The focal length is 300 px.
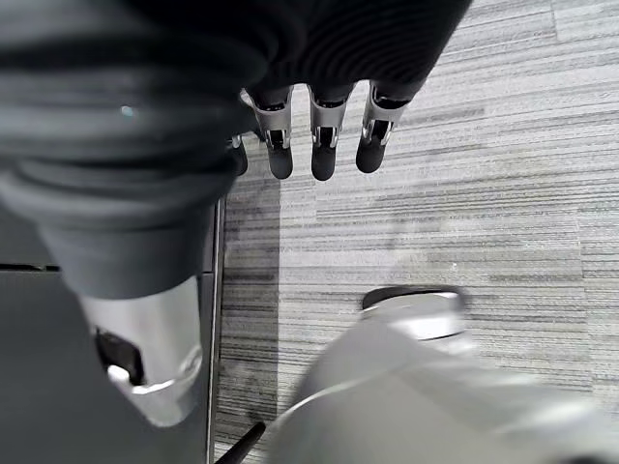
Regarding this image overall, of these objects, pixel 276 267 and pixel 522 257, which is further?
pixel 276 267

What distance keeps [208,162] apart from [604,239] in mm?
667

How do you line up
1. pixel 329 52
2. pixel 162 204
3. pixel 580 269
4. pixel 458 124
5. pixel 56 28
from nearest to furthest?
pixel 56 28, pixel 162 204, pixel 329 52, pixel 580 269, pixel 458 124

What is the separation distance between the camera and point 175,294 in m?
0.081

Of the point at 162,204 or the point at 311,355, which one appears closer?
the point at 162,204

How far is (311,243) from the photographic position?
0.638 metres

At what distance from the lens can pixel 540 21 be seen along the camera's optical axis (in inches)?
21.55

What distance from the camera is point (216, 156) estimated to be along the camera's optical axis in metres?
0.067

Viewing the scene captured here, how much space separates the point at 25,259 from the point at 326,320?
19.22 inches

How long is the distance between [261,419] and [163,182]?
68.4cm

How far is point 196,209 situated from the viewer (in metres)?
0.070

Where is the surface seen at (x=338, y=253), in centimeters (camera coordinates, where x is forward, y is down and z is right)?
(61.8, 1.5, 9.2)

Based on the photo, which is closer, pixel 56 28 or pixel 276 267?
pixel 56 28

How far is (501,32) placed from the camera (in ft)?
1.859

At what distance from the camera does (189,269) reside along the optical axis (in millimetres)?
84

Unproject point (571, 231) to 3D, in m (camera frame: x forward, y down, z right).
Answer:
(0.500, -0.025, 0.457)

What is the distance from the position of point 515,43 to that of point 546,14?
0.244 ft

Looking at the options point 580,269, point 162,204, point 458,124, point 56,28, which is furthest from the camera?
point 458,124

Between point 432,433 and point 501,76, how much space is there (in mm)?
636

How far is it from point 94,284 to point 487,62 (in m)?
0.738

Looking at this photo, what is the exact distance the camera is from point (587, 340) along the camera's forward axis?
0.478 m

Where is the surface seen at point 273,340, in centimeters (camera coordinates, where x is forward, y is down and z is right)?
(64.2, 19.9, -4.3)

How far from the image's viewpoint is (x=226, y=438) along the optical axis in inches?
25.73
